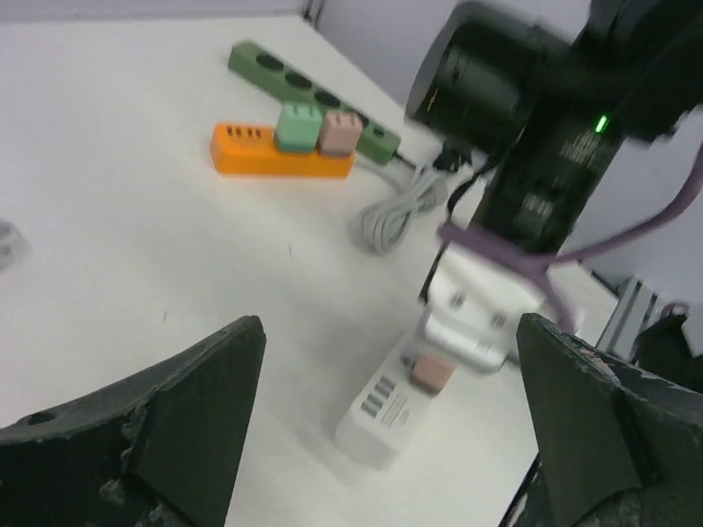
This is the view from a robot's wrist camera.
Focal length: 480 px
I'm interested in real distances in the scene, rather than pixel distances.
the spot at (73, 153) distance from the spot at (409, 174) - 15.0 inches.
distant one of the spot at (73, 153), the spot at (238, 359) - The spot at (73, 153).
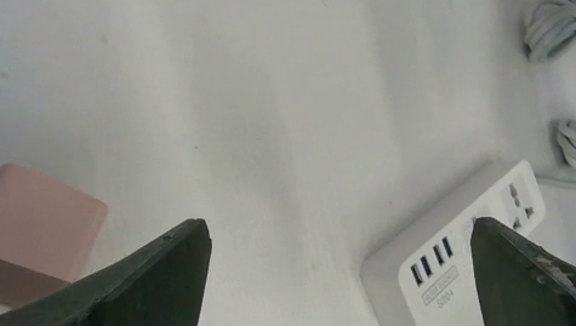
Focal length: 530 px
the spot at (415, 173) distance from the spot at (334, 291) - 3.9 inches.
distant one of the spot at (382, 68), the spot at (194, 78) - The spot at (382, 68).
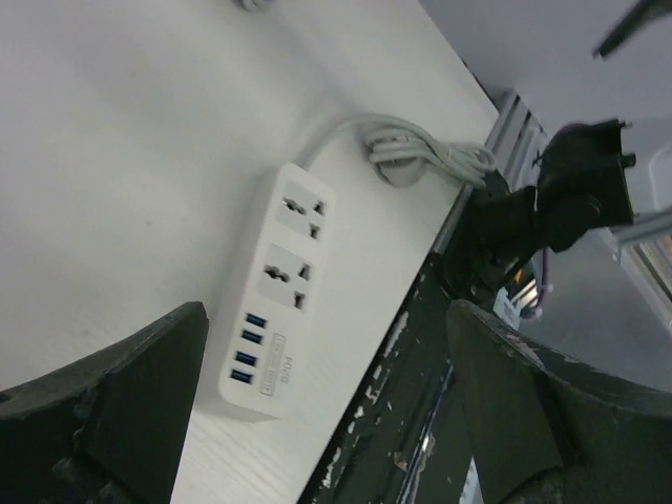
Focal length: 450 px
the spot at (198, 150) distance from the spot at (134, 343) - 8.5 inches.
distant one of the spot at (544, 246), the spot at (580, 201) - The spot at (544, 246).
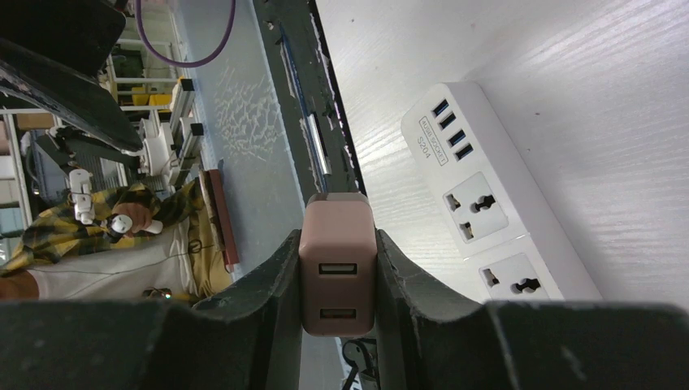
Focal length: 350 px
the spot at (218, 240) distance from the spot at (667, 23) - 26.5 inches.
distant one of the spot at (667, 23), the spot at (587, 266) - The spot at (587, 266).
